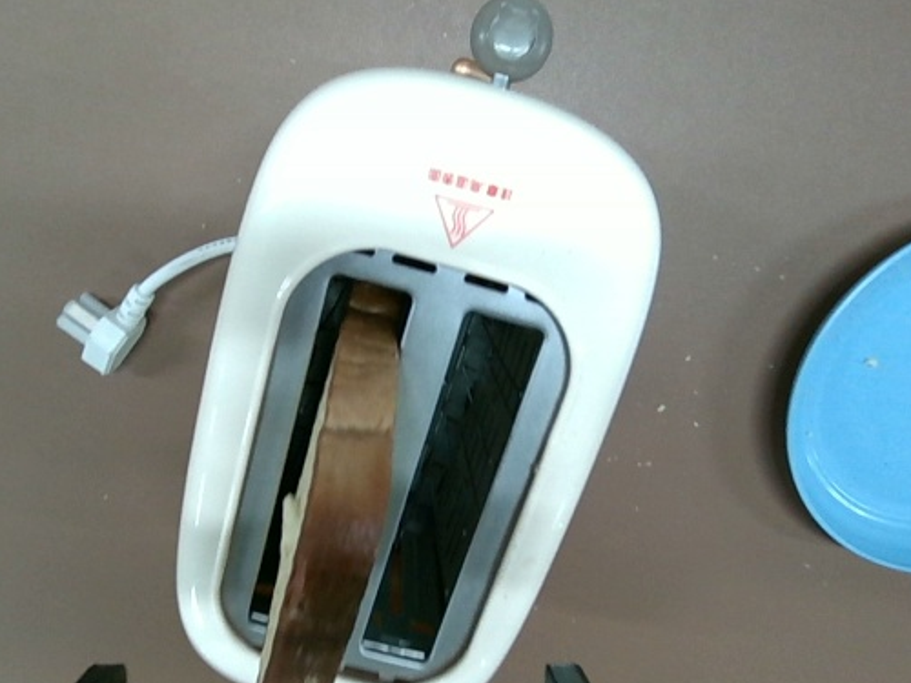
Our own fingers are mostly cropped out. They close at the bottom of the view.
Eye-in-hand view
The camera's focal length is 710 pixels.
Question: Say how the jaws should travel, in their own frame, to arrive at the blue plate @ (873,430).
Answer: right by 27.4 centimetres, up by 3.3 centimetres, forward by 21.7 centimetres

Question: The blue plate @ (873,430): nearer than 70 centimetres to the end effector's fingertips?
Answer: yes

